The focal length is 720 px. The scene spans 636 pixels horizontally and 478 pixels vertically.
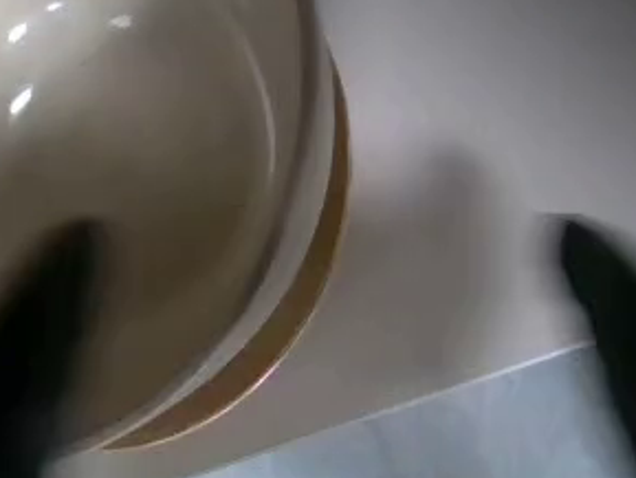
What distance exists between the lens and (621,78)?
0.187 metres

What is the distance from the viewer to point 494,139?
19.6cm

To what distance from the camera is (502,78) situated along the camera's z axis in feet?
0.646

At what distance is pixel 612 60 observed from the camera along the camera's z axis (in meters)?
0.188

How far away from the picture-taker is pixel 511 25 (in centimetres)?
19.8

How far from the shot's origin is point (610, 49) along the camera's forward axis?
0.189m

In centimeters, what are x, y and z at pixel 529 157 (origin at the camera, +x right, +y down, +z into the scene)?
(5.5, -2.1, 19.3)

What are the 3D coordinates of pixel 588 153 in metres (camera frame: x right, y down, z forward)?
(0.069, -0.022, 0.188)

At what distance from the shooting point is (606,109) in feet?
0.616

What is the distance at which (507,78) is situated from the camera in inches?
7.74

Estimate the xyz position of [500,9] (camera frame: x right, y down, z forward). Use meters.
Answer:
(0.049, -0.062, 0.199)

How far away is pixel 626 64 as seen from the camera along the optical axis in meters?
0.187
